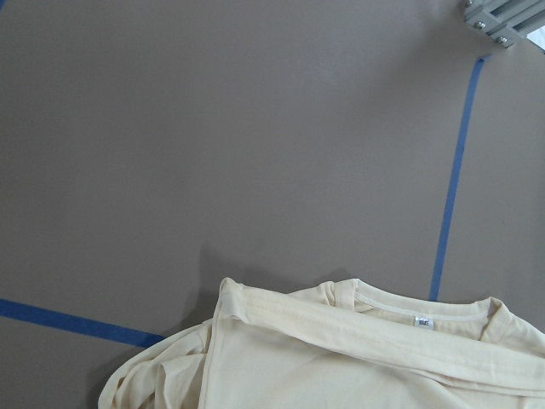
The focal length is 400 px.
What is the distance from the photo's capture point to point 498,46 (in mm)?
429

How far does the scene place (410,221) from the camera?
36.0 centimetres

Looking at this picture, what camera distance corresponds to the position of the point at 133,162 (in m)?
0.278

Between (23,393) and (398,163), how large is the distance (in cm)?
33.1

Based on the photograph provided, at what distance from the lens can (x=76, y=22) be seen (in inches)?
10.75

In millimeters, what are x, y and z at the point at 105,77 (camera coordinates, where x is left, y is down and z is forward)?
(117, -90, 277)

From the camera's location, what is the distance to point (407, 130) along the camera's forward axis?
0.371m

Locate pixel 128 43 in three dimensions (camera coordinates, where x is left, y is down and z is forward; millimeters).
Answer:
(104, -117, 285)

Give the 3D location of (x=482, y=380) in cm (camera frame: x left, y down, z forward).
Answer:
(-19.4, 16.1, 36.5)

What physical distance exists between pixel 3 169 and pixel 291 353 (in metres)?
0.235

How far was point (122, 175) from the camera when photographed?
10.79 inches

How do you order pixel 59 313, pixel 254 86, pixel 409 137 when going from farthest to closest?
1. pixel 409 137
2. pixel 254 86
3. pixel 59 313

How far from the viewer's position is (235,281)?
296mm

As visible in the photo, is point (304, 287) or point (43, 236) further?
point (304, 287)

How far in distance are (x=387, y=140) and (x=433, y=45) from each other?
0.391ft

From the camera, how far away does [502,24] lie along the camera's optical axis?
1.317ft

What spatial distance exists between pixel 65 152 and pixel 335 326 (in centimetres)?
23.6

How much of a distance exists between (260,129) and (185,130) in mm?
59

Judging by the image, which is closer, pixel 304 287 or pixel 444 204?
pixel 304 287

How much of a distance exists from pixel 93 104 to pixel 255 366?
22.0 cm

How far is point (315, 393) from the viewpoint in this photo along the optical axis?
307 millimetres

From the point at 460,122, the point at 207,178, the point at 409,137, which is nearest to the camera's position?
the point at 207,178

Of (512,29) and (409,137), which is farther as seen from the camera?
(512,29)
